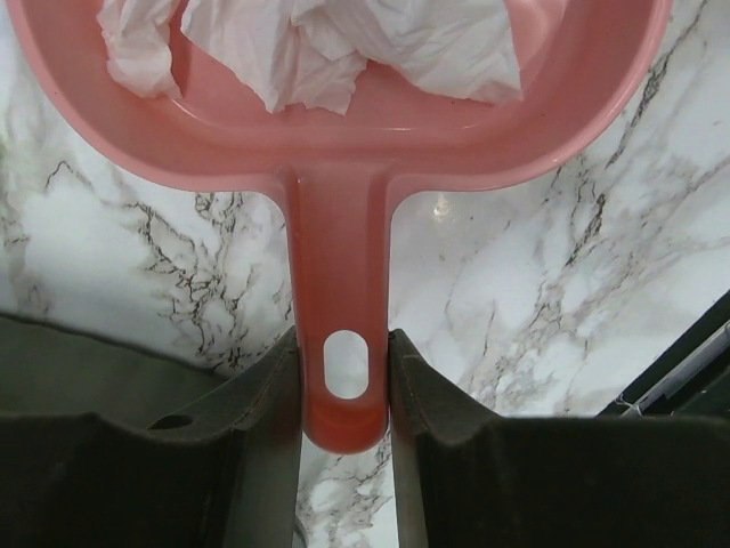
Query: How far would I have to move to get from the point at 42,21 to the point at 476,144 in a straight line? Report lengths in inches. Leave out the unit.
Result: 4.2
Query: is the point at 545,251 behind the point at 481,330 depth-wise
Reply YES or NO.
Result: NO
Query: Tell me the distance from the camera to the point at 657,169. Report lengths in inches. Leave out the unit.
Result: 5.7
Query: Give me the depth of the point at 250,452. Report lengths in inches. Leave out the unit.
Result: 2.6
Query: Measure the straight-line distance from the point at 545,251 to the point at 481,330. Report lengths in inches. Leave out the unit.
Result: 1.8
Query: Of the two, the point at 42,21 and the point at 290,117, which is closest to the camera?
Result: point at 42,21
